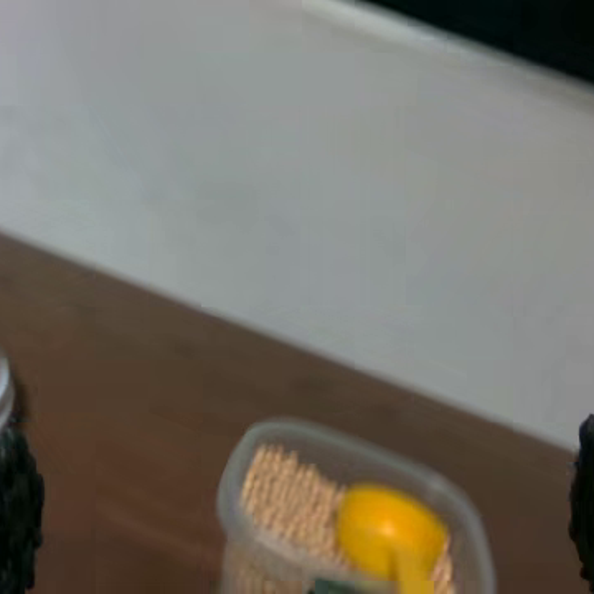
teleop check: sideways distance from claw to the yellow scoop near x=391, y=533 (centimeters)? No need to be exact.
right 5

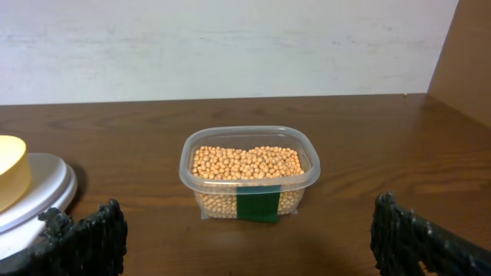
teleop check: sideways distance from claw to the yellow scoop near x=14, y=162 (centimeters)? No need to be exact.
left 24

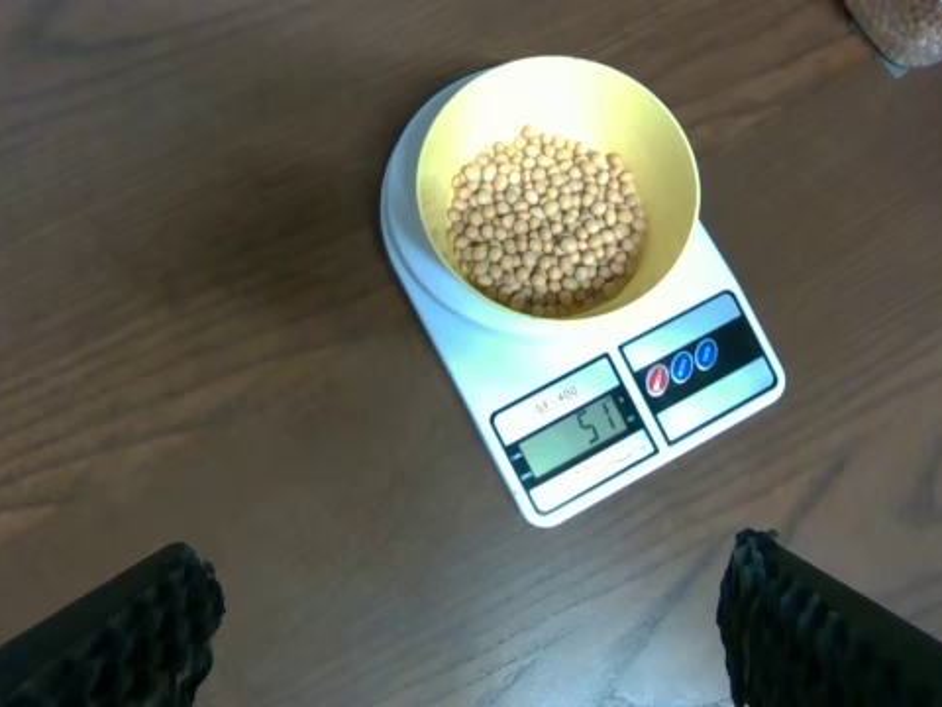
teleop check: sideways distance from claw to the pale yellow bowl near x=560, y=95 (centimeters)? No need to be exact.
right 4

